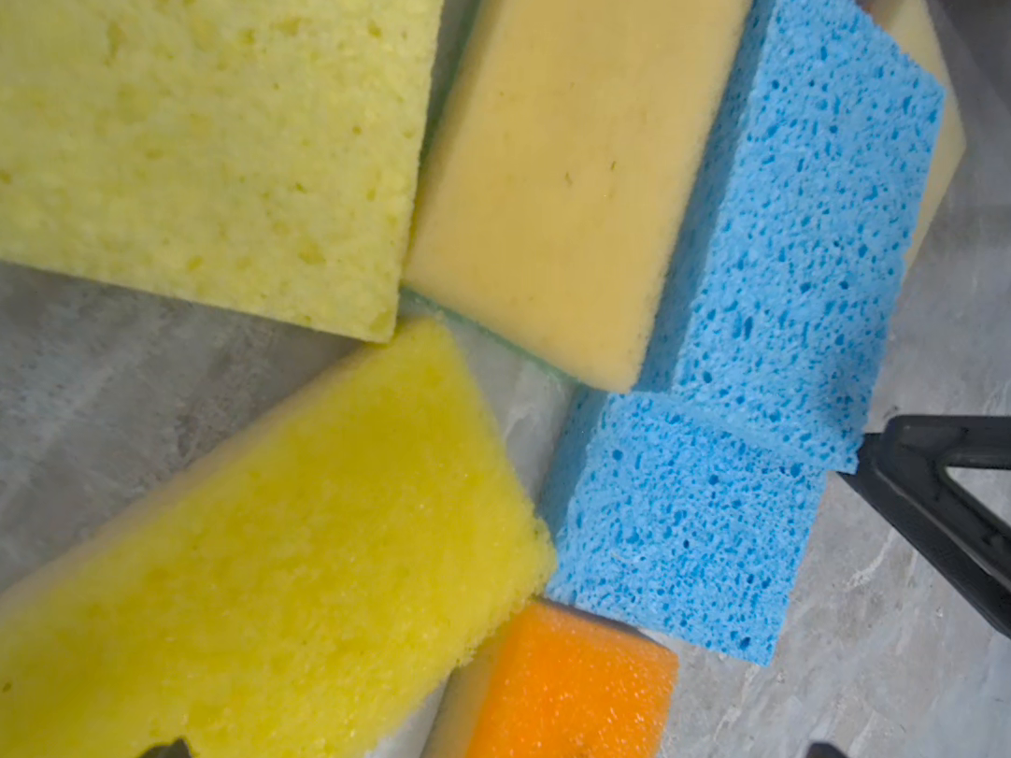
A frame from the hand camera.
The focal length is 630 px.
How long do you think the unsqueezed sponge at (802, 214) is? Round it.
Answer:
12 cm
